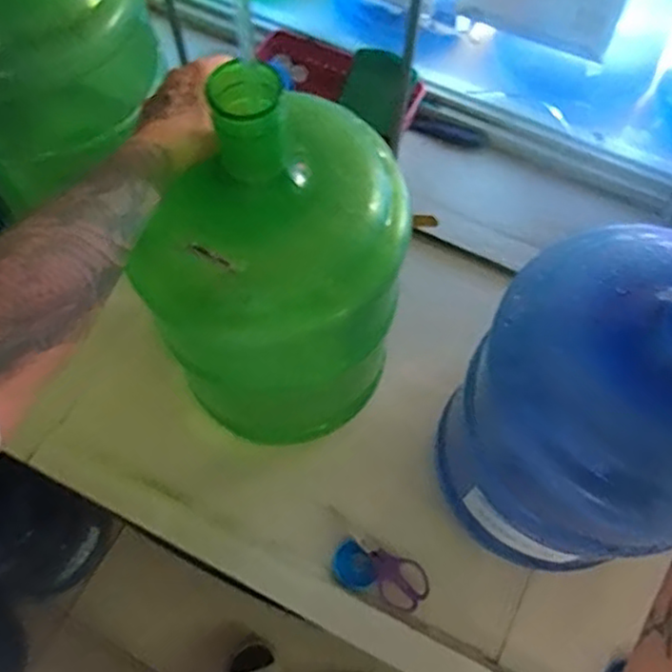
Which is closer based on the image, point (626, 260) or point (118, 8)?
point (626, 260)

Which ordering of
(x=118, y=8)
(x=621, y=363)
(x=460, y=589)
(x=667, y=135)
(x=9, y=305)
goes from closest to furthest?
(x=9, y=305) < (x=621, y=363) < (x=118, y=8) < (x=460, y=589) < (x=667, y=135)

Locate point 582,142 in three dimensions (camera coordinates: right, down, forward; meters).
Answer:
(0.360, -0.283, 0.994)

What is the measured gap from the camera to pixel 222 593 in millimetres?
1339

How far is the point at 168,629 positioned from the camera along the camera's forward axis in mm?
1316

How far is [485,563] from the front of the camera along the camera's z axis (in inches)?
31.19

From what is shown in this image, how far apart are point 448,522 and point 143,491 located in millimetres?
370

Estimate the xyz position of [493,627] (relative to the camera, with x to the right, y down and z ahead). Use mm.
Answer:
(181, 334, 779)

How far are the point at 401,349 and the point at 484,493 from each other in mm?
236

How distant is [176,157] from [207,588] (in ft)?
3.472

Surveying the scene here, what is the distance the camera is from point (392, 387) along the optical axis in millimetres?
839

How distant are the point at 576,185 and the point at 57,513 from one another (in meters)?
0.962

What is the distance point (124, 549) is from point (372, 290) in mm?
1045

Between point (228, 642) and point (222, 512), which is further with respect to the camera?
point (228, 642)

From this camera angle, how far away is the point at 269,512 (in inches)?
32.16

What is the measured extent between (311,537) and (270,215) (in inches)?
17.19

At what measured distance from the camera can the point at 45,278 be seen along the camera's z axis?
367 millimetres

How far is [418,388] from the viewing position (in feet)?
2.750

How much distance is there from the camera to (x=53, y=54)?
0.660m

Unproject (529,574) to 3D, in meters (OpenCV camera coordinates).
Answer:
(0.222, 0.273, 0.779)

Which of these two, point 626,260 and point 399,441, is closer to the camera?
point 626,260

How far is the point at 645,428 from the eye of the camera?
504 mm

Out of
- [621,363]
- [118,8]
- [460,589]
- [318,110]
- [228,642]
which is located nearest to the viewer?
[621,363]
